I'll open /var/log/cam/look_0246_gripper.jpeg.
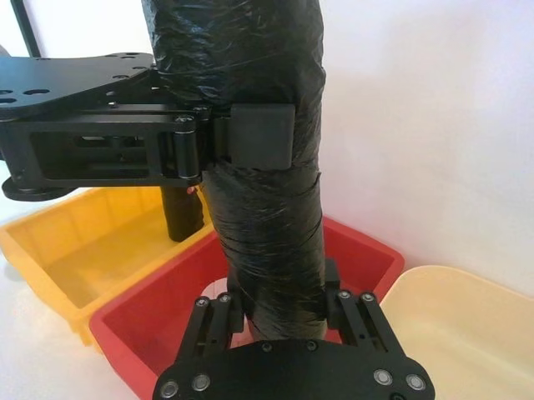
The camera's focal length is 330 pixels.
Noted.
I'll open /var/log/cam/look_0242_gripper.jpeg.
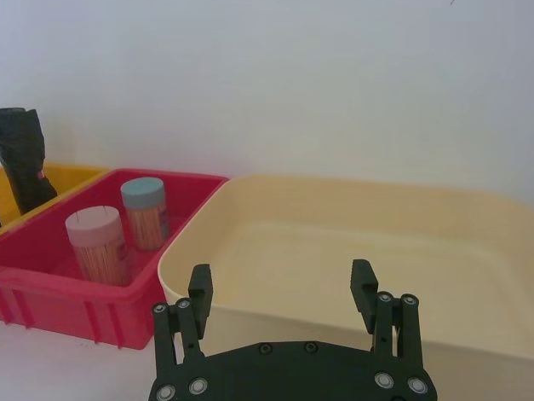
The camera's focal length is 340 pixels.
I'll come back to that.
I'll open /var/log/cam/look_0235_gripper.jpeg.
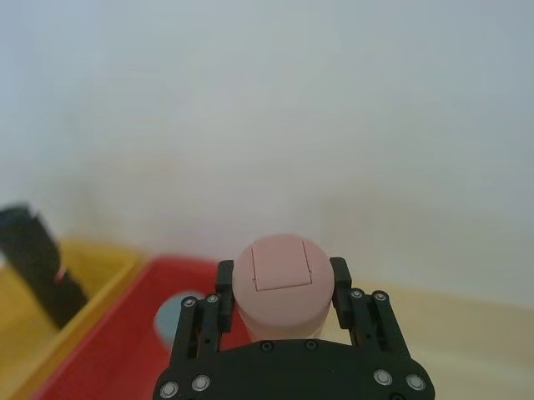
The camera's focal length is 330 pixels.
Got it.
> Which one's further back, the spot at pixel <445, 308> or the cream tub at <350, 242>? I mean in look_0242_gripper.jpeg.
The cream tub at <350, 242>.
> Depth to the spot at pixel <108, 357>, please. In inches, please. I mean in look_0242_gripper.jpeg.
11.5 inches.
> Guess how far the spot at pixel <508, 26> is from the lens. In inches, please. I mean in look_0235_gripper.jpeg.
8.0 inches.
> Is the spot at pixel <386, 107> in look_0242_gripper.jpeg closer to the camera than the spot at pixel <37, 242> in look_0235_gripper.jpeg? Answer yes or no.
No.
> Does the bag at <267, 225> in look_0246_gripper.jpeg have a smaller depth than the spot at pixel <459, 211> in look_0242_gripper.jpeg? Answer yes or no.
Yes.
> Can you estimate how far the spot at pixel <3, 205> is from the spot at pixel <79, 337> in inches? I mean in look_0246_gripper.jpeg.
12.2 inches.
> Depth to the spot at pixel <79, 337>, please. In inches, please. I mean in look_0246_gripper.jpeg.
13.0 inches.
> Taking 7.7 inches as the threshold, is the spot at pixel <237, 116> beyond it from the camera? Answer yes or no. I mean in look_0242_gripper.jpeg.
Yes.
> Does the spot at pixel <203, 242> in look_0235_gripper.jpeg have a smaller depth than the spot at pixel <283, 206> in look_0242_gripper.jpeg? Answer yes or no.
Yes.
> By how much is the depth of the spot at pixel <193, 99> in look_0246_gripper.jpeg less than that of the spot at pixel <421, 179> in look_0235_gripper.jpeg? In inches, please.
6.9 inches.
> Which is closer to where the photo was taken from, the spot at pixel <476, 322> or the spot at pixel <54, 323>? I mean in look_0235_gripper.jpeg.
The spot at pixel <476, 322>.
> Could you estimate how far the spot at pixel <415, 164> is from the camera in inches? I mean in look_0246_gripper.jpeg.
12.2 inches.
